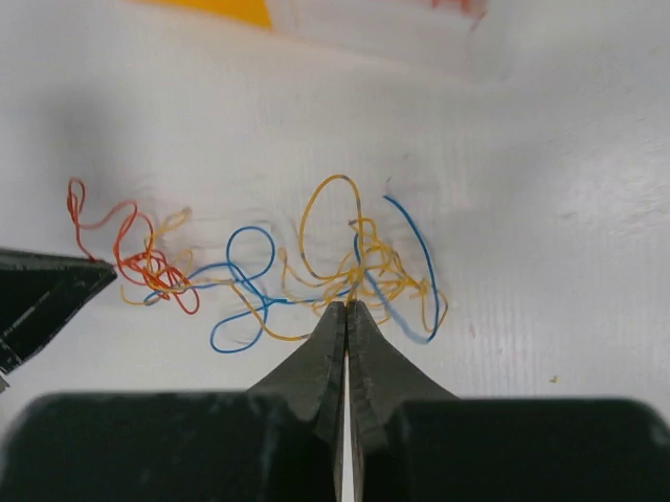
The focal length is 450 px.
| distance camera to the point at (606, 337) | 9.3 in. |
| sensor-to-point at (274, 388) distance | 3.0 in. |
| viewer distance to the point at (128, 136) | 12.9 in. |
